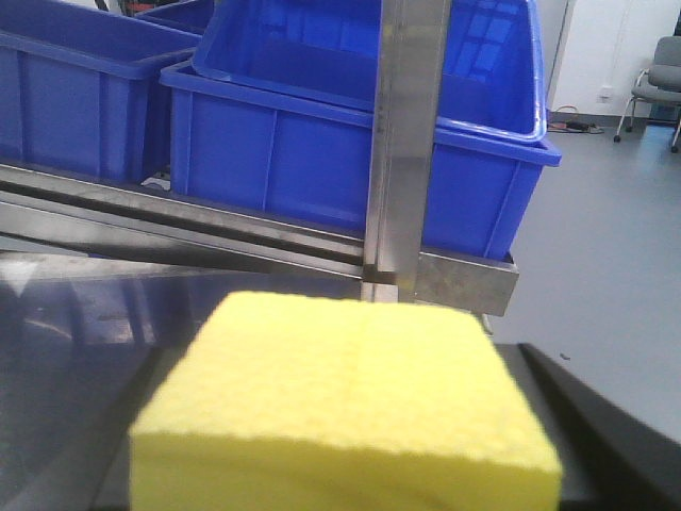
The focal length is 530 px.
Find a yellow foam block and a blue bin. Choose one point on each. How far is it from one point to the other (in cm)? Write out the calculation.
Yellow foam block: at (301, 404), depth ≈ 7.7 cm
Blue bin: at (86, 105), depth ≈ 63.9 cm
Gap in the image plane ≈ 35.2 cm
Depth gap = 63.9 - 7.7 = 56.2 cm
Distance = √(gap in the image plane² + depth gap²) = √(35.2² + 56.2²) = 66.3 cm
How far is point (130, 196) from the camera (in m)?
0.65
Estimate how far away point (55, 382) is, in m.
0.42
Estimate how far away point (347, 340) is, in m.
0.09
